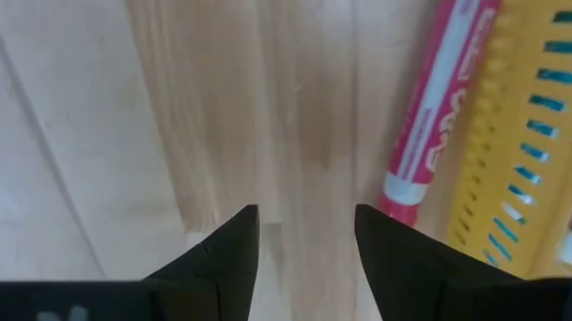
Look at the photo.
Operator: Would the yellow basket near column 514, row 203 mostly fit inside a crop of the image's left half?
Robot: no
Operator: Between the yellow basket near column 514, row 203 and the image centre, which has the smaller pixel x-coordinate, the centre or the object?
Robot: the centre
